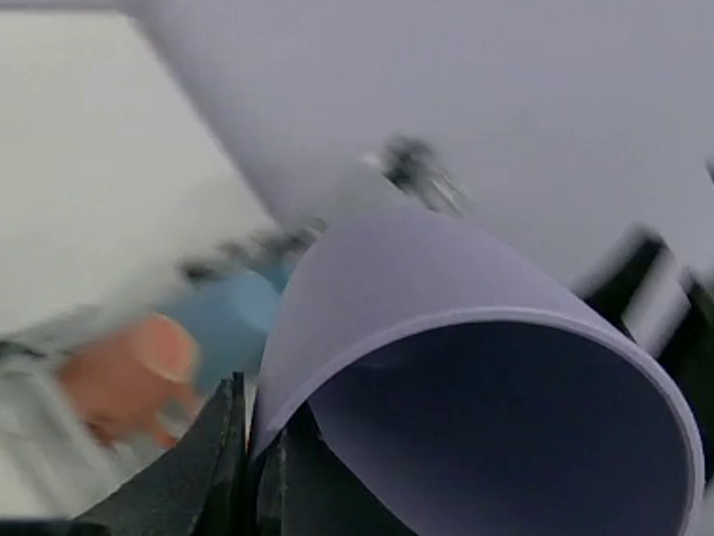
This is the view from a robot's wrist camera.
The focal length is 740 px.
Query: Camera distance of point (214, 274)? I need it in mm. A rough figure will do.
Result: 623 millimetres.
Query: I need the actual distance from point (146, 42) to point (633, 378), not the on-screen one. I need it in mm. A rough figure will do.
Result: 844 millimetres.
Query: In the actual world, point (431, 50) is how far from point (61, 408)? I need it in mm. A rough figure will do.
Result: 564 millimetres.
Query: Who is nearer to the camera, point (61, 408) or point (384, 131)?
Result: Point (61, 408).
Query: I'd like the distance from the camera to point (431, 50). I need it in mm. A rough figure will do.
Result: 812 millimetres.
